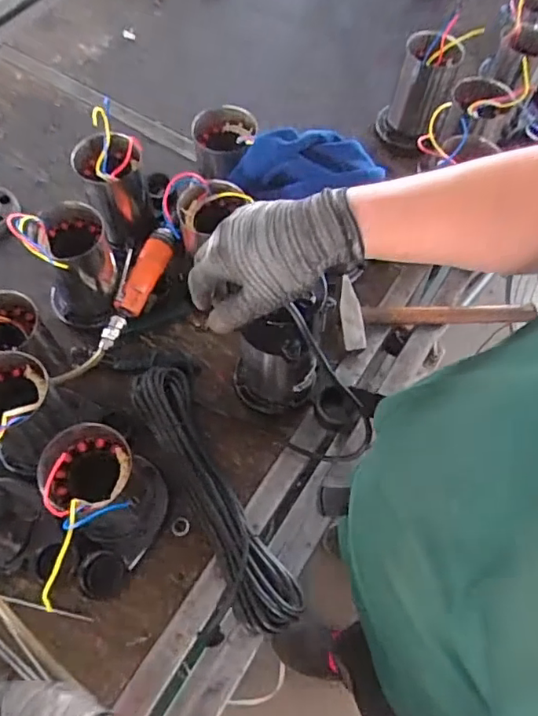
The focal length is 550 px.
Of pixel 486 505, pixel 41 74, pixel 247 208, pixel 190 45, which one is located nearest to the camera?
pixel 486 505

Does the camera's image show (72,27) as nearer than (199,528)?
No

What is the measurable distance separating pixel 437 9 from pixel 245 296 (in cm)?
117.4

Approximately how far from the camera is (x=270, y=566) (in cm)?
64.2

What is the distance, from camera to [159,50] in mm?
1179

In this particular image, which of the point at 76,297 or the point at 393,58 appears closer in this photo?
the point at 76,297

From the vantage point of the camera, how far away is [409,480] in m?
0.405

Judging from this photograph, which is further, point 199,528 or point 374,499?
point 199,528

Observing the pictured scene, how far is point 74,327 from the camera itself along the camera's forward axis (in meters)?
0.818

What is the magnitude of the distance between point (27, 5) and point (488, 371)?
1292 mm

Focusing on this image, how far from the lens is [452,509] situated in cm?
35.0

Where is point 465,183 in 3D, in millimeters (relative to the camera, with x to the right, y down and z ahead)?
(159, -141, 445)

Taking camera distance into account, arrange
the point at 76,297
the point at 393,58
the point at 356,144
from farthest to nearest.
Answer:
1. the point at 393,58
2. the point at 76,297
3. the point at 356,144

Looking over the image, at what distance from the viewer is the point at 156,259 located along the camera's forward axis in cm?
78.7

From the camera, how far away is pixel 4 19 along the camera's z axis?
1175 mm

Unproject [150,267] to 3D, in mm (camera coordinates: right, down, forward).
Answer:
(-168, -128, 783)

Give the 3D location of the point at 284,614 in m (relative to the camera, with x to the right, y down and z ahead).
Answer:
(0.017, 0.285, 0.618)

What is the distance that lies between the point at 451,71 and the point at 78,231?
0.631 m

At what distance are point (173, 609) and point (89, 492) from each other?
0.187 m

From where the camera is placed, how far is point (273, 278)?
45.2cm

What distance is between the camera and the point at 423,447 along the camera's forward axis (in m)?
0.409

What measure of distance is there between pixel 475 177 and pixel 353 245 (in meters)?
0.112

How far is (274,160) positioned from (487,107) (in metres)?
0.338
